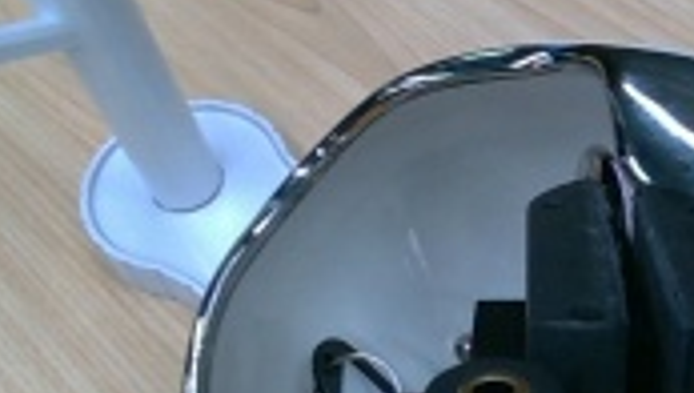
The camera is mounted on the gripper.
Point to the stand, then give the depth in inches. Answer: 98,50, 8.2 inches
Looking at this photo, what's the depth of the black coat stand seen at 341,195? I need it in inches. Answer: I'd need a view that shows the black coat stand, and this one doesn't.
distance from point 691,326 to point 583,118? I need it in inches. Answer: That's roughly 3.0 inches.
